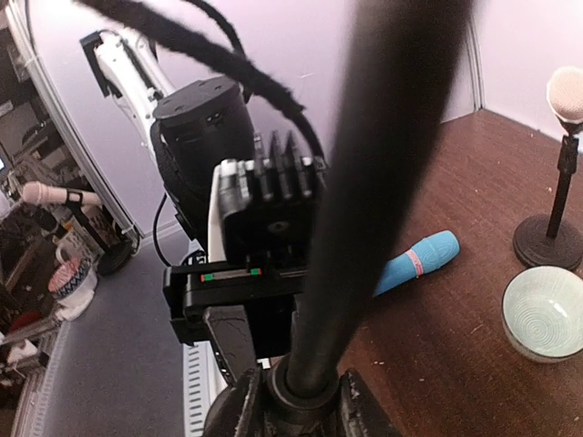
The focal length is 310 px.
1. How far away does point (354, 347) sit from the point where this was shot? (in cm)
34.1 cm.
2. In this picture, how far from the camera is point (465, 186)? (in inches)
19.5 in.
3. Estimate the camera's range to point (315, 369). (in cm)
6.3 cm.
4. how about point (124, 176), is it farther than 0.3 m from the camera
Yes.
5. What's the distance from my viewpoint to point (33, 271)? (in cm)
276.4 cm.
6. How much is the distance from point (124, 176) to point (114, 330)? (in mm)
357 mm.
